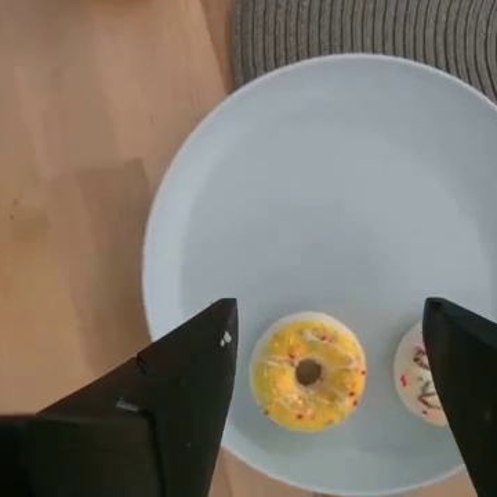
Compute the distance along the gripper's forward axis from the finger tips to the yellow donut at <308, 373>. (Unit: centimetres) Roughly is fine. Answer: roughly 7 centimetres
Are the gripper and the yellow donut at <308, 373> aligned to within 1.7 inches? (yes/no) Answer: no
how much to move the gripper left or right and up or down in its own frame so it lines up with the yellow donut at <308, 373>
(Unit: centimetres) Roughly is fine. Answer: left 1 centimetre, down 7 centimetres
